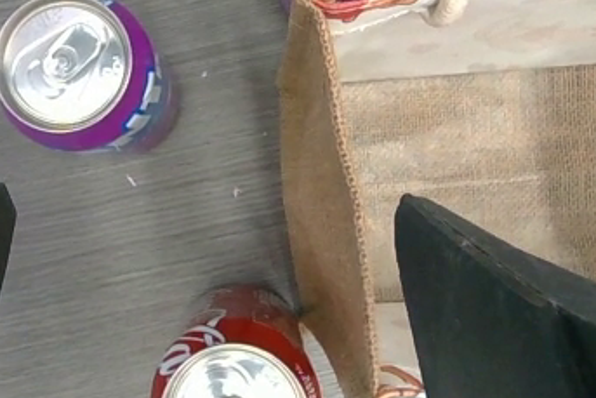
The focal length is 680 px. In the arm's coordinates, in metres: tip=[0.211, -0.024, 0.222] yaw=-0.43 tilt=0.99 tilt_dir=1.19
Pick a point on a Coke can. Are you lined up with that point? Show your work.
Coke can: pixel (233, 390)
Spot straight below the gripper: (237, 199)
Offset right in the image ~ 0.003 m
Offset up in the image ~ -0.067 m
Image right, in the arm's axes = (cos(yaw), sin(yaw)) = (cos(-0.43), sin(-0.43)) = (0.909, -0.417)
Image up, in the arm's axes = (-sin(yaw), cos(yaw)) = (0.417, 0.909)
Move = offset right * image right + offset up * image up = 0.003 * (0.909, -0.417) + (-0.067) * (0.417, 0.909) = (-0.025, -0.062) m
Target = tip + move = (0.211, -0.024) + (-0.025, -0.062) = (0.186, -0.086) m
Length of the move = sqrt((-0.025)**2 + (-0.062)**2) = 0.067 m
Lined up (within 0.02 m)? 0.067 >= 0.02, so no
